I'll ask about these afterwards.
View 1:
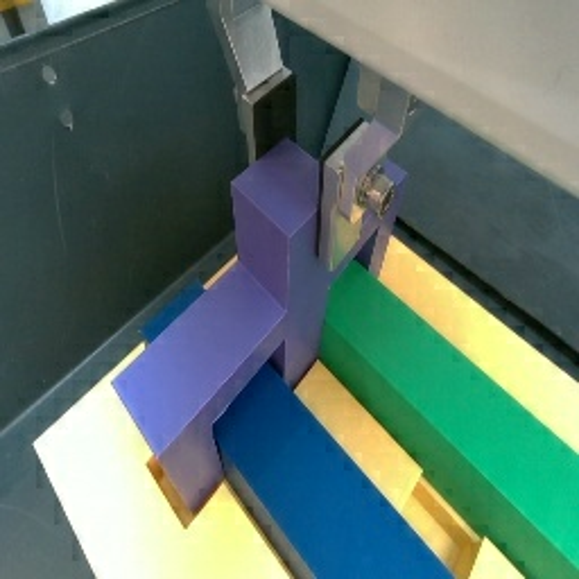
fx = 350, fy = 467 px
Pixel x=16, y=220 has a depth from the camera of 20.6 cm.
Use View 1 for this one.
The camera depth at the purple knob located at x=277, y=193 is 13.4 cm.
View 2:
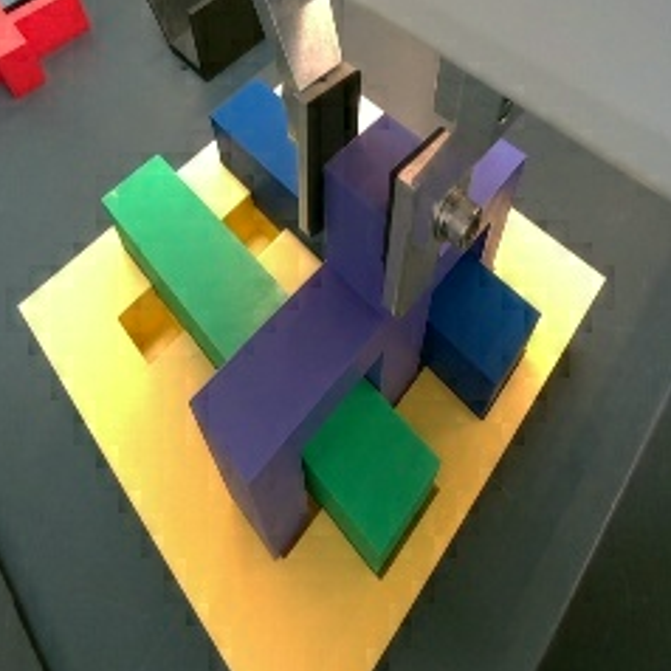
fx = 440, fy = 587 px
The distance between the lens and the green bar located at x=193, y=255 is 21.9 cm.
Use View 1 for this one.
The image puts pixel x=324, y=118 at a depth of 36.9 cm.
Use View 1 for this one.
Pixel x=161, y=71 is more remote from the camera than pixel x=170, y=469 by 11.1 cm.
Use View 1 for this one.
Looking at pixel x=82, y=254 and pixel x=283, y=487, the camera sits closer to pixel x=283, y=487.
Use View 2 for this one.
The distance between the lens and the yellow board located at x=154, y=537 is 19.0 cm.
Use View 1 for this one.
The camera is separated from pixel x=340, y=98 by 36.7 cm.
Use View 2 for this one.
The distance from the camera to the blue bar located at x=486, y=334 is 19.5 cm.
